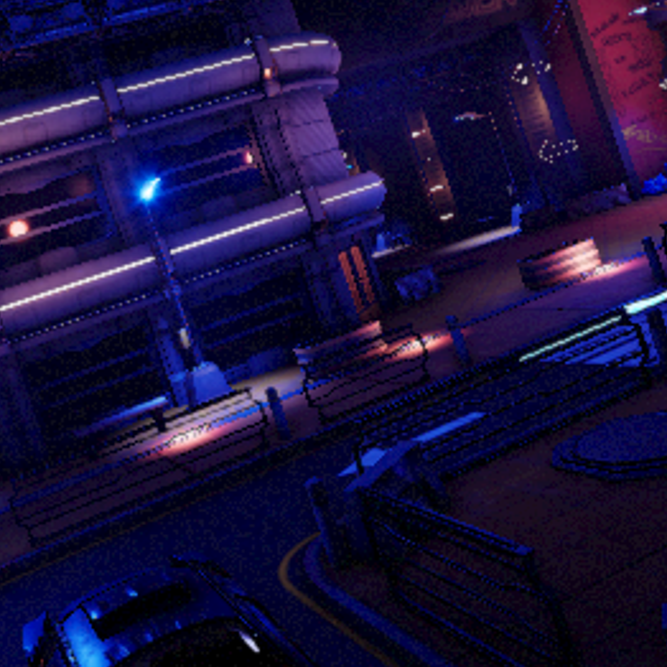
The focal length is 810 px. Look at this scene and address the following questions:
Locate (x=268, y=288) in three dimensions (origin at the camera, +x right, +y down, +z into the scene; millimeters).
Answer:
(-2111, -1404, 24702)

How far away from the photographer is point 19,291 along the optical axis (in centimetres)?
2022

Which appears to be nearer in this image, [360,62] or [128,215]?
[128,215]

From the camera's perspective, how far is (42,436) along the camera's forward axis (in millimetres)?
21211

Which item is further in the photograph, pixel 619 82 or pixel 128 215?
pixel 619 82

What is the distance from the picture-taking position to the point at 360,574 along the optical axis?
10.0 metres

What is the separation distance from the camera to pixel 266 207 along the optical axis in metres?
23.4

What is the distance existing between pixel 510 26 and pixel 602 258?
1705 centimetres

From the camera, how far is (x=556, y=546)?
9.55 m

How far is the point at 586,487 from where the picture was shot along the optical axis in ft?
35.4

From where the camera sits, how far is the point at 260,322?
24587mm

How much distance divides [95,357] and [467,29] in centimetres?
2387

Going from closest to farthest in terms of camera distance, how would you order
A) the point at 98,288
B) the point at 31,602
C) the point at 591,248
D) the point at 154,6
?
the point at 31,602 → the point at 154,6 → the point at 98,288 → the point at 591,248

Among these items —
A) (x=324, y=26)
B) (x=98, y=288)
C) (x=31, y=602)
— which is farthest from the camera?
(x=324, y=26)

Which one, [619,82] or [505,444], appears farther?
[619,82]

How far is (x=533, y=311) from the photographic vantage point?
21694mm

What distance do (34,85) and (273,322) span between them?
389 inches

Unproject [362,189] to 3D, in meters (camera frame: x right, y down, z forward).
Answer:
(0.71, -4.47, 25.29)

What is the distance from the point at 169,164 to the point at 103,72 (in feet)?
10.8

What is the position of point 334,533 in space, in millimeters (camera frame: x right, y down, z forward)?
(-96, 2329, 10216)

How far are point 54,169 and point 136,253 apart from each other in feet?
11.2

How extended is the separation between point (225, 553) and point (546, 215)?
30.0m

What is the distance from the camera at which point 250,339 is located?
24.5 meters
